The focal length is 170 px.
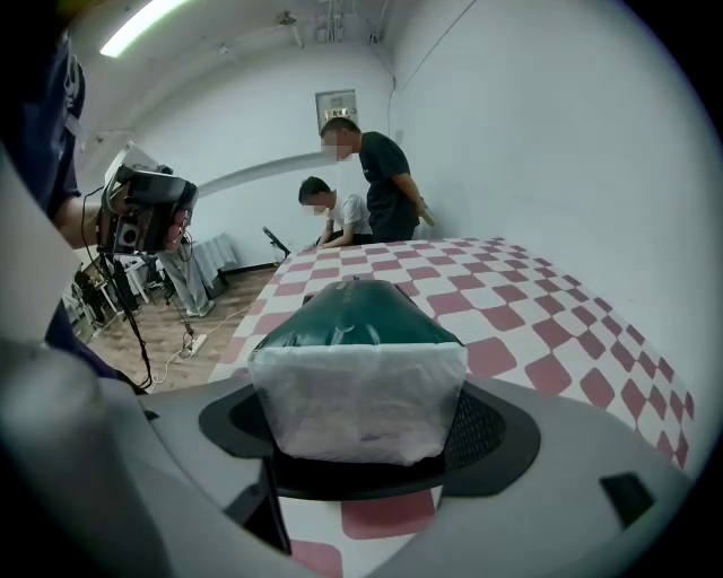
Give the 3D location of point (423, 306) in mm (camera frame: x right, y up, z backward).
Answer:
(123, -39, -326)

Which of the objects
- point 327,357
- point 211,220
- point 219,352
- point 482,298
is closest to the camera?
point 327,357

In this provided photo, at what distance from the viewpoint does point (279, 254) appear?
2.360 m

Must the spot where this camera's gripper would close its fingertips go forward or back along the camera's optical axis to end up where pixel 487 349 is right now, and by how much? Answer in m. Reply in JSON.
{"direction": "forward", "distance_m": 0.116}

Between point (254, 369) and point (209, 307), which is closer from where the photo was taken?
point (254, 369)

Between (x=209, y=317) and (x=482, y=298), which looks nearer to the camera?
(x=482, y=298)

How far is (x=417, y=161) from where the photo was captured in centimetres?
138.4

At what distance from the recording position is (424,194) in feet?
4.655

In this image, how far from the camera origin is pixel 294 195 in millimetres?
2070

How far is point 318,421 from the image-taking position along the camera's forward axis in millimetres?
80

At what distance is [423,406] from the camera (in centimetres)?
8.0

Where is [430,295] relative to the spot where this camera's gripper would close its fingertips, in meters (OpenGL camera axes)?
(0.159, 0.035, -0.248)

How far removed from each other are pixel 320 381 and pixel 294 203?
8.328 feet

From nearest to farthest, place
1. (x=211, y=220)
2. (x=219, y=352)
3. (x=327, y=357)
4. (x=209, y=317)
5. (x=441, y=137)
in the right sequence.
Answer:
1. (x=327, y=357)
2. (x=441, y=137)
3. (x=219, y=352)
4. (x=209, y=317)
5. (x=211, y=220)

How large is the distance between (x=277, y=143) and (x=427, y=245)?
2.238 metres

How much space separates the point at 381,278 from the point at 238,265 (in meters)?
2.982

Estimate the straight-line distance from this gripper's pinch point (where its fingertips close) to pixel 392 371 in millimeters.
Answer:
38

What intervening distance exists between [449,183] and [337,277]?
1.146 metres

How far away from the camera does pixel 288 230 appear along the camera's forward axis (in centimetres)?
233.3

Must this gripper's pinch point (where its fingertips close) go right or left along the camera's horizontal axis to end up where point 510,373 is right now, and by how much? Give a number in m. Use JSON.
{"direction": "right", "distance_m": 0.219}

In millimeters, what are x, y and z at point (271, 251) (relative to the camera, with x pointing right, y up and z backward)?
(-1395, 558, -2465)

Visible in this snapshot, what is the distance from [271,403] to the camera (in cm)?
7.9

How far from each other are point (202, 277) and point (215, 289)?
378 mm

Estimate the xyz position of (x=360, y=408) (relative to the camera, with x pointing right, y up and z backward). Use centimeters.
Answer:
(0.0, -6.4, -7.9)

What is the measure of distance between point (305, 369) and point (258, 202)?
271.5 centimetres

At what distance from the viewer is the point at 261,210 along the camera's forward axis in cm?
211.6
